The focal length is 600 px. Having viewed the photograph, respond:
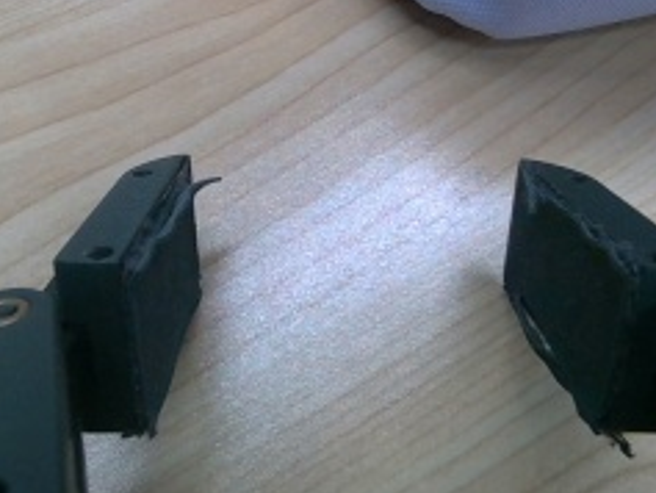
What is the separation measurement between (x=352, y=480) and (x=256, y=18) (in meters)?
0.099

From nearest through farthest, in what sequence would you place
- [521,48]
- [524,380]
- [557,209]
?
1. [557,209]
2. [524,380]
3. [521,48]

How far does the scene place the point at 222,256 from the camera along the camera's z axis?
0.110 m

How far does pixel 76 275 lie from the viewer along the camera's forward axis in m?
0.067

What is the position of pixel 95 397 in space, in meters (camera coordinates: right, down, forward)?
(-0.028, 0.018, 0.073)

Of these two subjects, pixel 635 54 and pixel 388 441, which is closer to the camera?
pixel 388 441

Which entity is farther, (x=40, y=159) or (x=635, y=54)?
(x=635, y=54)

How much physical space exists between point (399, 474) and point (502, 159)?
64mm

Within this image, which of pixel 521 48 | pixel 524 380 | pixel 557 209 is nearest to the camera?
pixel 557 209

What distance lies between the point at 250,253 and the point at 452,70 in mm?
62

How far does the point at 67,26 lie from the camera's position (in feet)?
0.426

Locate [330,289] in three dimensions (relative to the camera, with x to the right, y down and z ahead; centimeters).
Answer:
(0.0, 0.8, 10.9)

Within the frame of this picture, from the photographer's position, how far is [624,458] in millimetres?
100

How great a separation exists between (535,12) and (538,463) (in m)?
0.084

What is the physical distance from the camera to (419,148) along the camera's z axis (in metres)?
0.123

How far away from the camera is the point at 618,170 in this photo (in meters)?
0.124

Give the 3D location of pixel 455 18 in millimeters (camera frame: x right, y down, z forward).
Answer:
(27, -48, 124)

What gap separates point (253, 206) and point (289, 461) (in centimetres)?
4.6

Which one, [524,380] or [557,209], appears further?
[524,380]

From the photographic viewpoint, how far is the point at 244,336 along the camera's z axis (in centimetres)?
10.5

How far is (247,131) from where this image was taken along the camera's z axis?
0.399 feet

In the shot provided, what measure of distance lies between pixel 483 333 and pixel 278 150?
2.06 inches

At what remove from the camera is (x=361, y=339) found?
0.106 m
